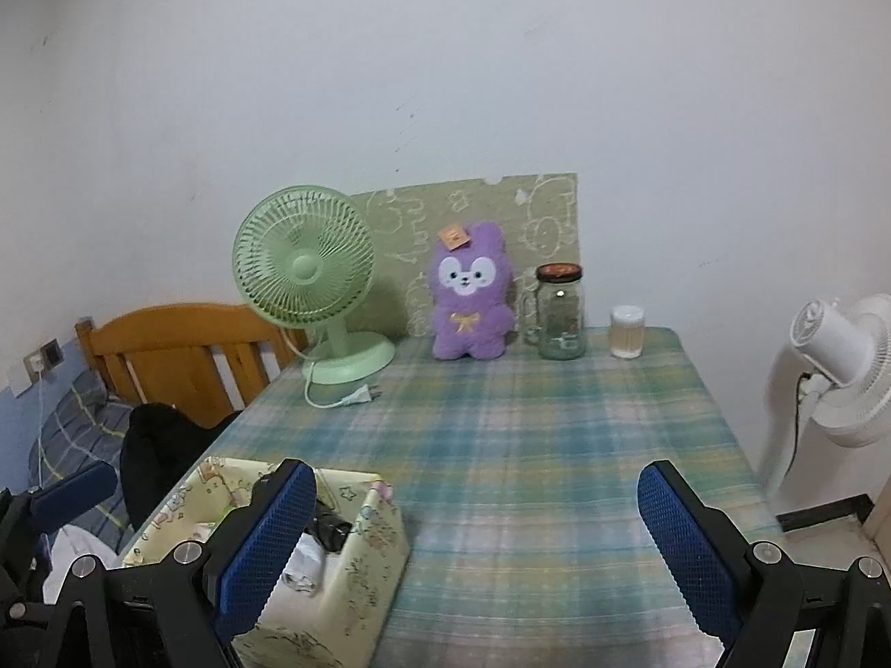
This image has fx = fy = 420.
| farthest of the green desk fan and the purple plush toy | the purple plush toy |
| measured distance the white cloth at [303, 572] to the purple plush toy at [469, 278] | 19 in |
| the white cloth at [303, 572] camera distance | 10 in |
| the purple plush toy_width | 5 in |
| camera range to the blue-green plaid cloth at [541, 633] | 10 in |
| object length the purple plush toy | 8 in |
